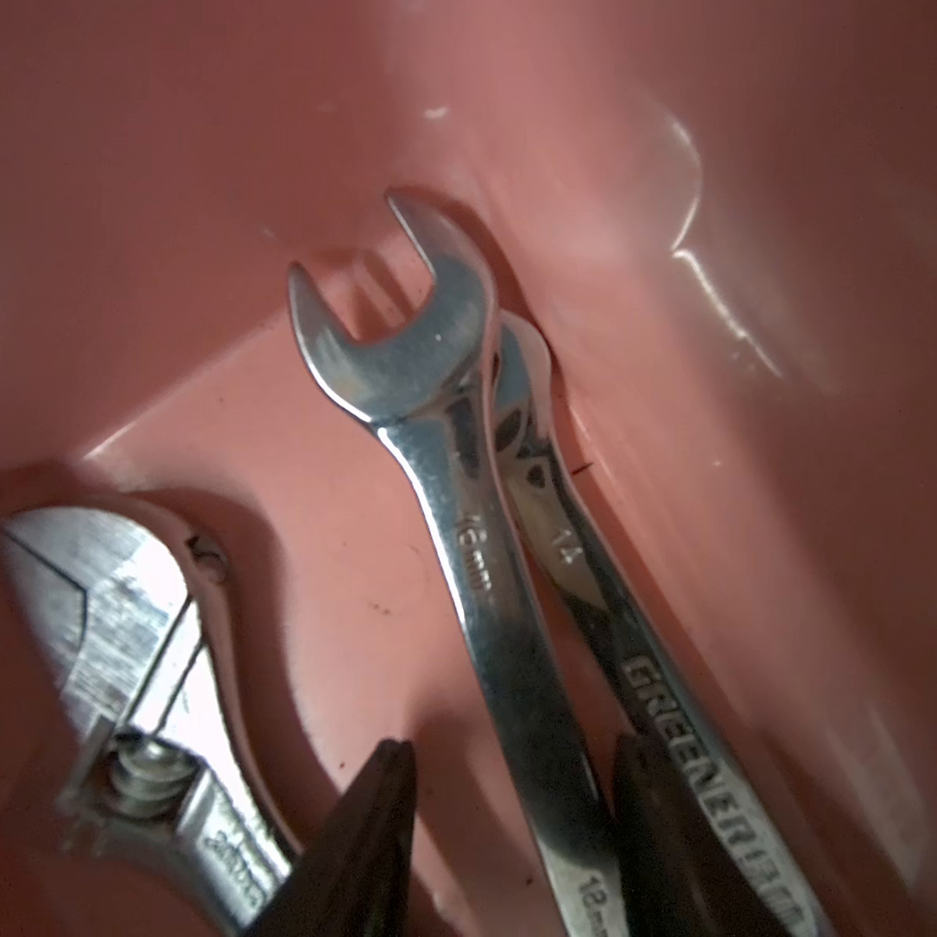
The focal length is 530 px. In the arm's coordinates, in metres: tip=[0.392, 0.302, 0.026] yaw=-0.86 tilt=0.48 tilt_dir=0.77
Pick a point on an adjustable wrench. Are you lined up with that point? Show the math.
Adjustable wrench: at (134, 632)
Going straight down, the gripper lands at: (520, 765)
Offset right in the picture ≈ -0.067 m
Offset up in the picture ≈ 0.023 m
Picture right, in the arm's axes = (cos(yaw), sin(yaw)) = (cos(-0.86), sin(-0.86)) = (0.652, -0.758)
Picture up, in the arm's axes = (-sin(yaw), cos(yaw)) = (0.758, 0.652)
Move = offset right × picture right + offset up × picture up = -0.067 × (0.652, -0.758) + 0.023 × (0.758, 0.652) = (-0.026, 0.066) m
New position = tip + move = (0.392, 0.302) + (-0.026, 0.066) = (0.366, 0.368) m
Length of the move = √((-0.026)² + 0.066²) = 0.071 m
Lined up (within 0.02 m)? 0.071 ≥ 0.02, so no
